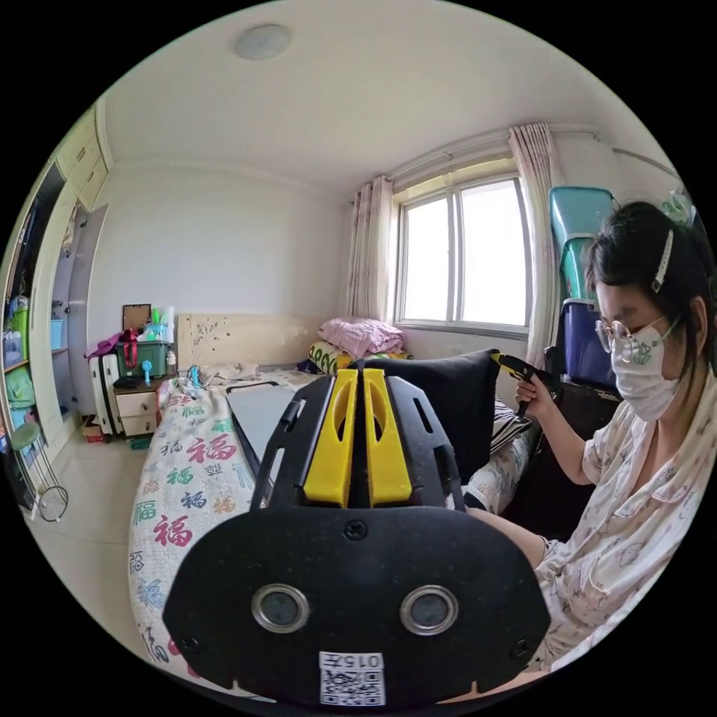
- Along the optical axis, what's the offset from the spot at pixel <506, 418> to the spot at pixel <222, 382>? Roughly is fine.
- 0.9 m.
- Which is closer to the camera if you compare the spot at pixel <441, 331> and the spot at pixel <262, 250>?
- The spot at pixel <441, 331>.
- Along the viewing direction, how far away is the spot at pixel <281, 403>? Roughly is fine.
- 1.4 m.
- Compute the depth of the spot at pixel <417, 281> in camera coordinates. Roughly is fine.
- 2.6 m.
- camera to the spot at pixel <373, 176> distance pls
Roughly is fine.
- 2.3 m.
- Please estimate how far the spot at pixel <373, 176> lies from the spot at pixel <441, 331>. Roughly is fine.
- 2.5 m.
- How far is it from the spot at pixel <281, 403> over to the spot at pixel <506, 418>? Roughly is fine.
- 1.4 m.
